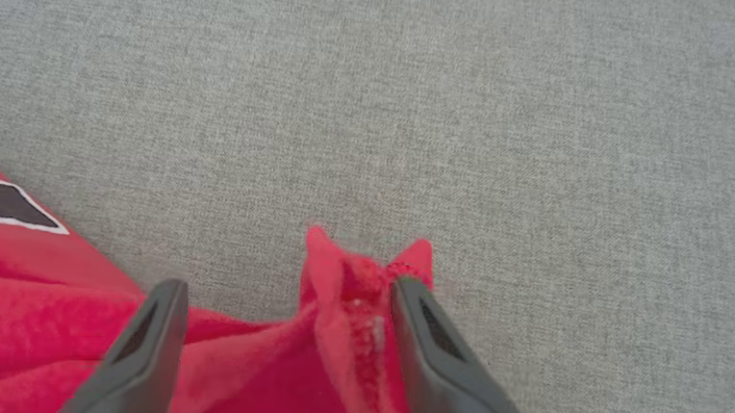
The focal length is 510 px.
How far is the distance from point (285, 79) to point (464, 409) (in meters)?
0.156

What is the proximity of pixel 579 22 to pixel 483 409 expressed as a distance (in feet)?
0.643

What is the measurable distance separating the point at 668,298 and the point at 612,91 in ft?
0.270

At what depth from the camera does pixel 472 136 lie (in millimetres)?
200

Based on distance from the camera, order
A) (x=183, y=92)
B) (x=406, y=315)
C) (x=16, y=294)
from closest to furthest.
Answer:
(x=406, y=315)
(x=16, y=294)
(x=183, y=92)

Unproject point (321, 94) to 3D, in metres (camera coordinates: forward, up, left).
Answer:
(0.201, 0.042, 0.018)

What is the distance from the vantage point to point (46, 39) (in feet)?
0.654

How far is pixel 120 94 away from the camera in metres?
0.192

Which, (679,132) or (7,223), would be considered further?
(679,132)

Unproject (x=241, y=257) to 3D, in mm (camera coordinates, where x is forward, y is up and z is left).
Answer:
(174, -18, 44)

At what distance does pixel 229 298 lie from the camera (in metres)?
0.168

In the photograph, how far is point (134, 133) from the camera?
0.187 m

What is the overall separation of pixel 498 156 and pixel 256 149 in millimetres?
89

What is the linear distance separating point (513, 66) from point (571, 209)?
6.2 cm

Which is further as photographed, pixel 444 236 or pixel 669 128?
pixel 669 128

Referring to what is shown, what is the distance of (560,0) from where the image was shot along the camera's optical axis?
23.1 cm

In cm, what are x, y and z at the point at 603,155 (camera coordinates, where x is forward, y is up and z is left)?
(20.3, 1.8, -8.7)

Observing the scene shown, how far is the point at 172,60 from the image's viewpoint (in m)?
0.200

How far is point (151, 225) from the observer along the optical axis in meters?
0.174

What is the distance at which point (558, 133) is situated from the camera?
20.5cm

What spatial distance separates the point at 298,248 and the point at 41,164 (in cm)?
10.1

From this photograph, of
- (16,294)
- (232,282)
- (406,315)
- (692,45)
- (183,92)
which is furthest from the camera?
(692,45)
